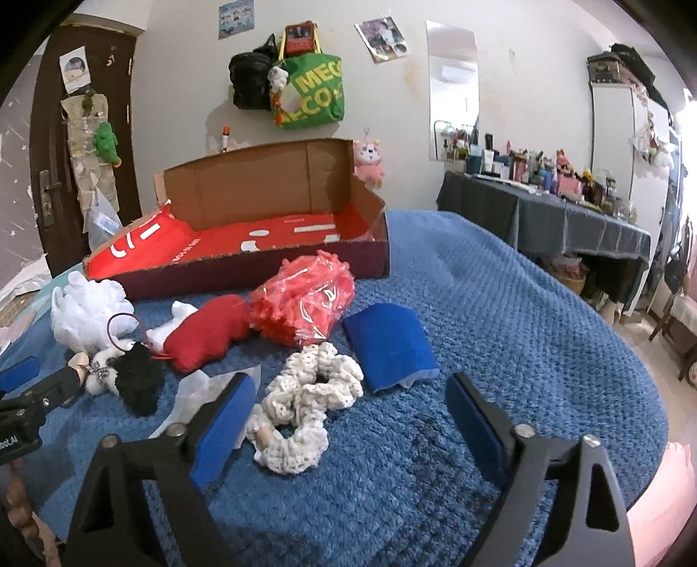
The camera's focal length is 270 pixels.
Question: From the camera's point of view, is point <230, 196> more than 9 inches away?
(A) No
(B) Yes
Answer: B

Question: Which of these two is further from the camera: point <218, 104>, point <395, 424>?
(A) point <395, 424>
(B) point <218, 104>
Answer: B

Question: Say whether point <560, 380> sits closer to the lens than point <394, 114> does.
(A) No
(B) Yes
Answer: B

Question: depth of point <138, 419>
(A) 4.5 inches
(B) 7.4 inches
Answer: A

